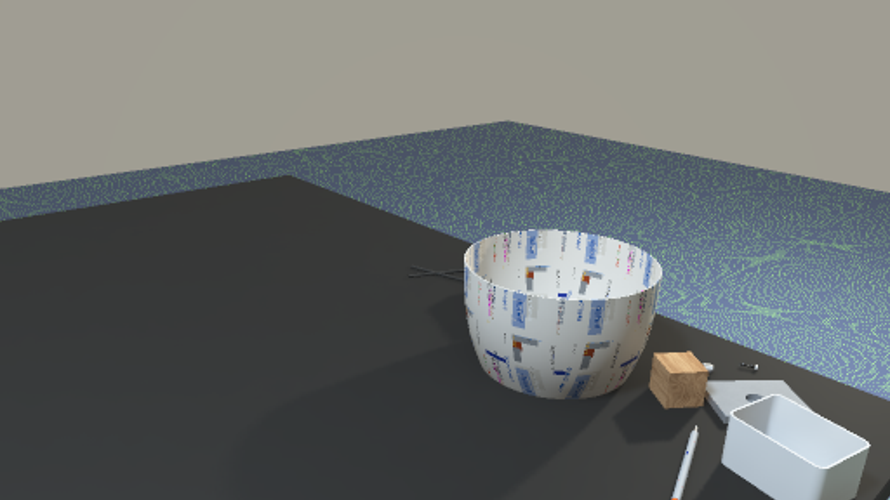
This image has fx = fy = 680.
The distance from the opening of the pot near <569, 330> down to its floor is 13 cm.
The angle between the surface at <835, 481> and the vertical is 0°.
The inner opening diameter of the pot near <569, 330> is 24 cm.
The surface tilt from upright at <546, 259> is 4°.
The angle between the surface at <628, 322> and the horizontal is 87°.
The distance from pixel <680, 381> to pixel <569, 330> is 15 cm.
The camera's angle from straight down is 70°.
